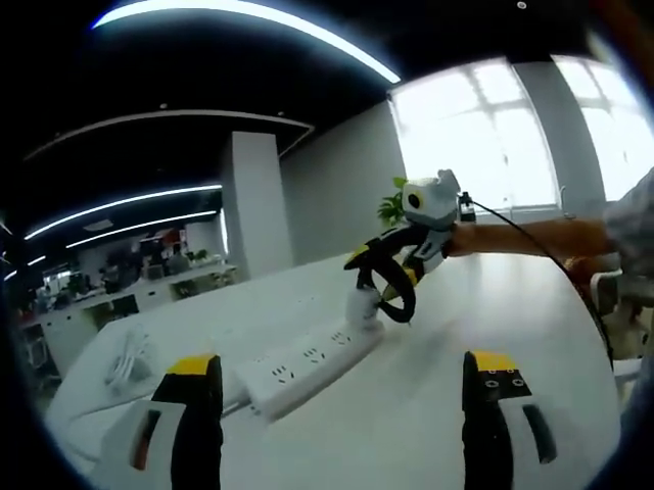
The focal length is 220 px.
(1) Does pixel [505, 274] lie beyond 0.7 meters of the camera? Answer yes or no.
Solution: No.
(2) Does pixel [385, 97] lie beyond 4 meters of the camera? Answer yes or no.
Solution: No.
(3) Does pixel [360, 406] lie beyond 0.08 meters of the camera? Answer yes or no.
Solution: Yes.
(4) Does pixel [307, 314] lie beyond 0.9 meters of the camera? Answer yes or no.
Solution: No.
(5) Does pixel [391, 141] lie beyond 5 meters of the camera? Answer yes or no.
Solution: No.
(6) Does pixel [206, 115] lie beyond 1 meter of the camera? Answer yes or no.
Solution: Yes.
